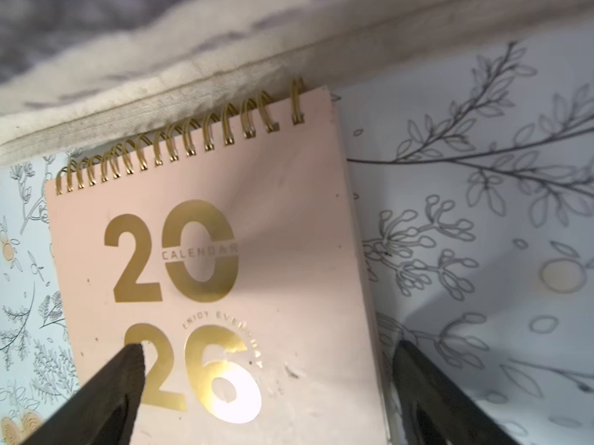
the peach calendar located at (249,183) depth along approach from the jaw tips	1.1 inches
jaw alignment to the peach calendar located at (249,183)	Left by 0.2 inches, up by 1.8 inches
